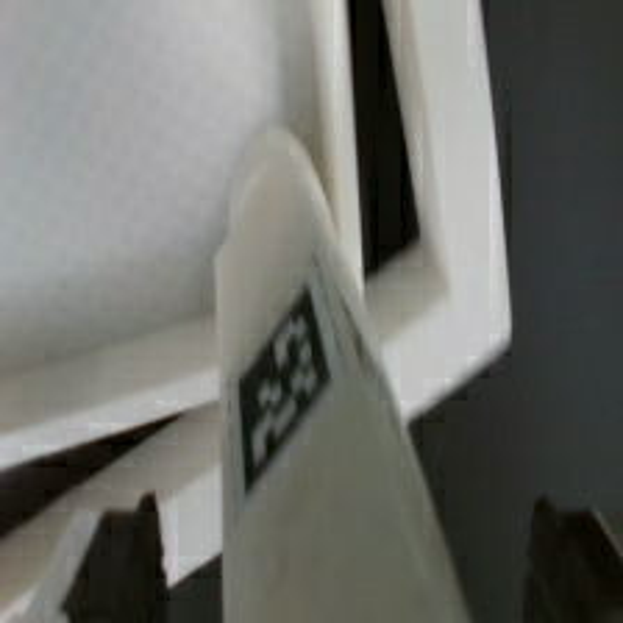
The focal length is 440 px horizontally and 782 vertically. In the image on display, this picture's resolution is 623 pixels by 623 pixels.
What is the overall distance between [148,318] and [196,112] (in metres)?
0.048

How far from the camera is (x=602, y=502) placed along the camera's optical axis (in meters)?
0.234

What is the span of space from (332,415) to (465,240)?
0.092 m

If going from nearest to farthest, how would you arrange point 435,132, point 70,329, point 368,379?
point 368,379 → point 435,132 → point 70,329

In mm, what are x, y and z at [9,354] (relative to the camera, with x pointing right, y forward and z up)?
(-112, 160, -10)

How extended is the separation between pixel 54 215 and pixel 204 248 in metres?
0.050

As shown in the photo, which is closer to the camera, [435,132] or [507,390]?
[435,132]

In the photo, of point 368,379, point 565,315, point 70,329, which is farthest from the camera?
point 565,315

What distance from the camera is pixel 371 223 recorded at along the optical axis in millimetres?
172

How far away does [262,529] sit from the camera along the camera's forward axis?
7.5 centimetres

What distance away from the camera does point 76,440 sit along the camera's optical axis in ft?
0.563

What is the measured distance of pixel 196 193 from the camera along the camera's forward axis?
158 millimetres

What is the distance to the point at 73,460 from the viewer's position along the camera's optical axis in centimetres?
17.3

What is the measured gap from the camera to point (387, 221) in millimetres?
173

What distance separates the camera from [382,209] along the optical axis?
0.563 feet

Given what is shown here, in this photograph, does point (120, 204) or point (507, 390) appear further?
point (507, 390)

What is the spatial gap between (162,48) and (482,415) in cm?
16.2

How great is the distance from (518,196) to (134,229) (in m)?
0.151

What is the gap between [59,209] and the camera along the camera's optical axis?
151 millimetres

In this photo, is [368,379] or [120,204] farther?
[120,204]

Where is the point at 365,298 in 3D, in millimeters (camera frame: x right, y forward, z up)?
(19, 170, 2)

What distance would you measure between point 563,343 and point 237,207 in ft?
0.511

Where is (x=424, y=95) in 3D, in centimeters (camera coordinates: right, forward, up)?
(3.3, 13.6, 3.7)
